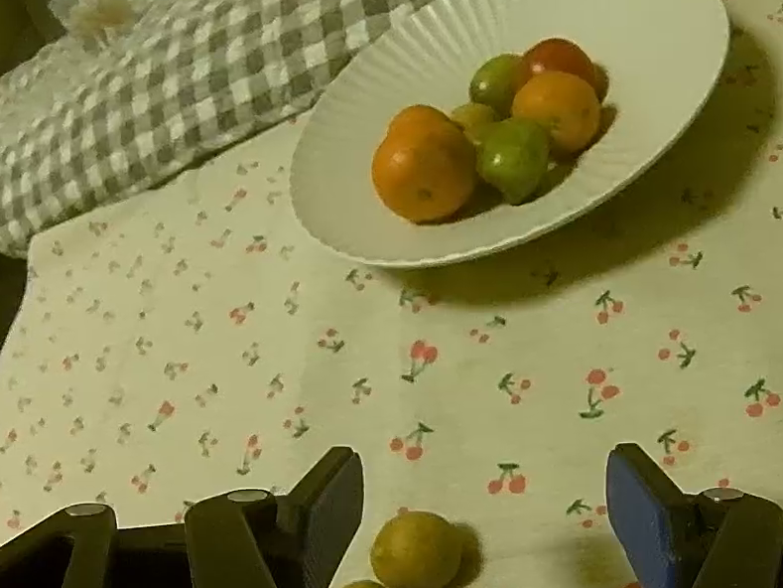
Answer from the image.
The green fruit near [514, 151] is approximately 1 in in width.
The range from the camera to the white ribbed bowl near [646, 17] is 13 in.
